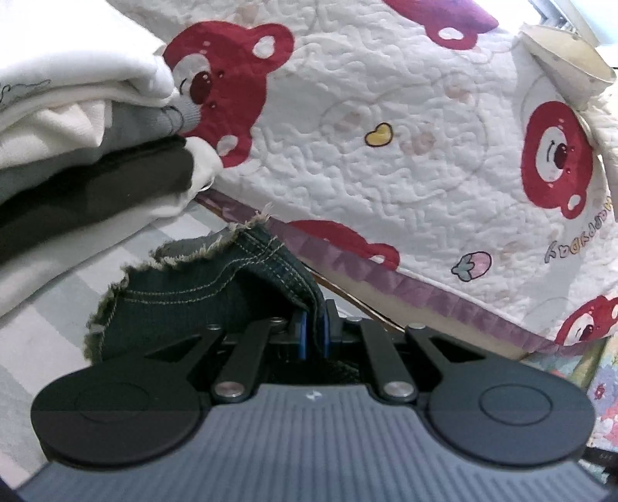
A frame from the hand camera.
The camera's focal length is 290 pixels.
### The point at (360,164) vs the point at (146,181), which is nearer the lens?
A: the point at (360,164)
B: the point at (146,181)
B: the point at (146,181)

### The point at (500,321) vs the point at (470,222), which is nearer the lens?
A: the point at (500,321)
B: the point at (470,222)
B: the point at (470,222)

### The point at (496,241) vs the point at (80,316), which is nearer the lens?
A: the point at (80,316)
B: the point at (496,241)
A: the point at (80,316)

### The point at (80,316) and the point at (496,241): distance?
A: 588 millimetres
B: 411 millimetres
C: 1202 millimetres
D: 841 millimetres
A: 588 millimetres

